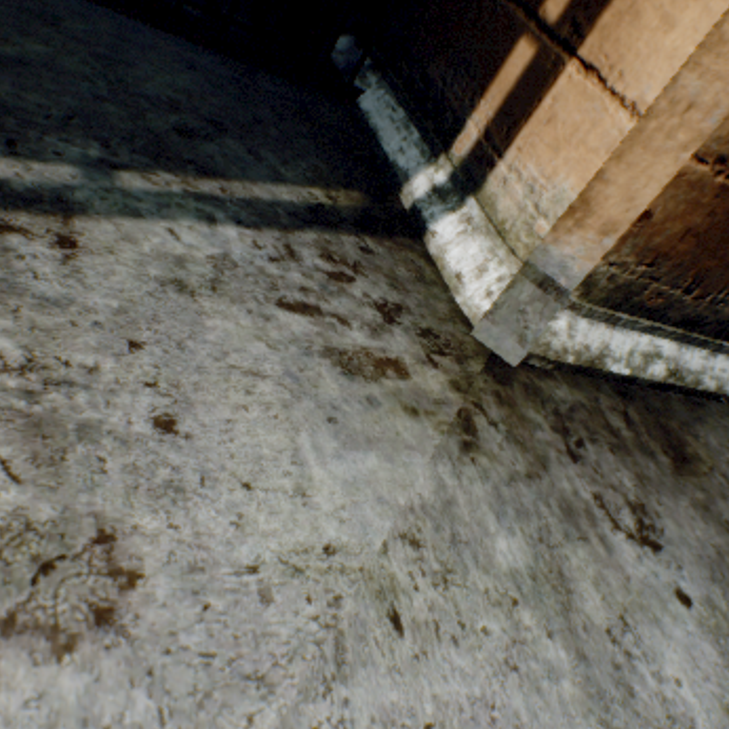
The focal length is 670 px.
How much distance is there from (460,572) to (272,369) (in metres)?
0.48

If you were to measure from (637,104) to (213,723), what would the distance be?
1467mm

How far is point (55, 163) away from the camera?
53.1 inches

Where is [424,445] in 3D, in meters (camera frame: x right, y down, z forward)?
(0.12, 0.15, 1.31)

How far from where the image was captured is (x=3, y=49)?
1.55m

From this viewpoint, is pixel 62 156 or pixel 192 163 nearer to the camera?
pixel 62 156

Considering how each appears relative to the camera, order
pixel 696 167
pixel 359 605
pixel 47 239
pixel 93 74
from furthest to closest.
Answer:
pixel 93 74, pixel 696 167, pixel 47 239, pixel 359 605

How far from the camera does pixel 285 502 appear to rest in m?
1.05

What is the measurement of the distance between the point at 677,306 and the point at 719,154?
514 millimetres

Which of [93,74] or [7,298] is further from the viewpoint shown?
[93,74]

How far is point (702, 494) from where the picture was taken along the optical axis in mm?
1721

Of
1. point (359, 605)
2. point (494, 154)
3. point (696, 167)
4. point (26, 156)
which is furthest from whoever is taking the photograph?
point (494, 154)

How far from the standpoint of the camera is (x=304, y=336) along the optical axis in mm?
1359

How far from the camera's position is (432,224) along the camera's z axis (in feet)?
6.38

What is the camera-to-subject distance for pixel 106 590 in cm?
82

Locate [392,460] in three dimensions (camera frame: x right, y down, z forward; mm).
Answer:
(53, 170, 1233)

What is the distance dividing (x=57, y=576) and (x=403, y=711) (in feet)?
1.54

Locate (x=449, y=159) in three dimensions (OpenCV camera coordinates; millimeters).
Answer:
(265, -638, 2046)

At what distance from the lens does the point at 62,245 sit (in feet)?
3.92

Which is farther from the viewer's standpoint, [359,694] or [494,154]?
[494,154]

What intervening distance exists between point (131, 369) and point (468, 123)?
1.36 m

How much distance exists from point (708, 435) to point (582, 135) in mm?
984

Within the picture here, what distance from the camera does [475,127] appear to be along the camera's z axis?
197 centimetres
